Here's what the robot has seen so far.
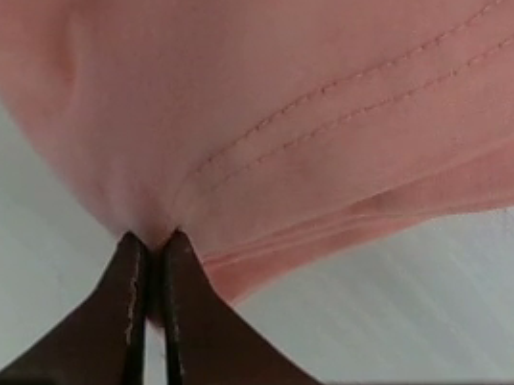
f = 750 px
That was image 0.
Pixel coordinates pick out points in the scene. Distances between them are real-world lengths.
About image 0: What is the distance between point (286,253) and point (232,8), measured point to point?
Around 5.4 cm
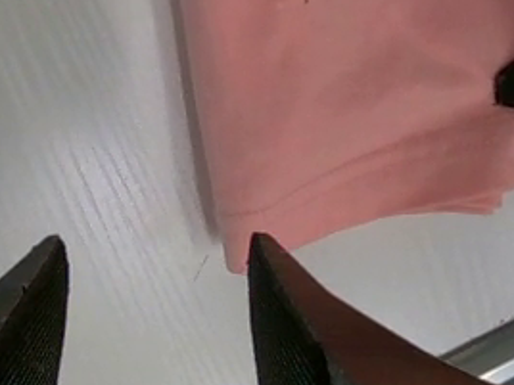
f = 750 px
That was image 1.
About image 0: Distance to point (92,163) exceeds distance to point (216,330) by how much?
Around 6.0 cm
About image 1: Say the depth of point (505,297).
Around 32.0 cm
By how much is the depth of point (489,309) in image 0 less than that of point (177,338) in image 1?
10.5 cm
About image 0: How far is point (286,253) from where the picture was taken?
Around 16.2 cm
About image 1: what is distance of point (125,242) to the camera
Around 25.0 cm
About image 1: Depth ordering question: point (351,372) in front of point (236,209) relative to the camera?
Yes
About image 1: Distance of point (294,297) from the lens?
Around 11.0 cm
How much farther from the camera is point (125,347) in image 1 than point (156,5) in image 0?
12.3 cm
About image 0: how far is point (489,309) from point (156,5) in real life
Around 9.5 cm
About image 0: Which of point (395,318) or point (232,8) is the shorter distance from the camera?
Point (232,8)
